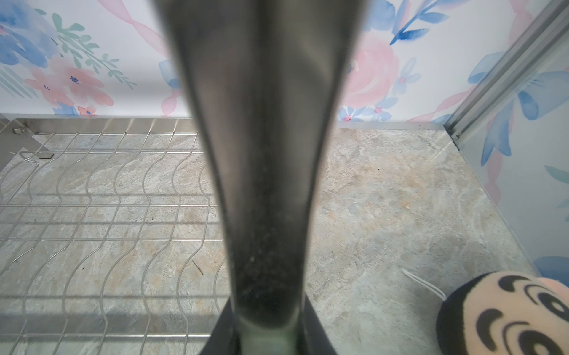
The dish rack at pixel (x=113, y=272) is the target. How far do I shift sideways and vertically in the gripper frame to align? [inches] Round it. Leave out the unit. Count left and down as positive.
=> [+7, +5]
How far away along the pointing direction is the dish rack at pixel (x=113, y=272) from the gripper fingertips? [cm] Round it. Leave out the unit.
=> 11
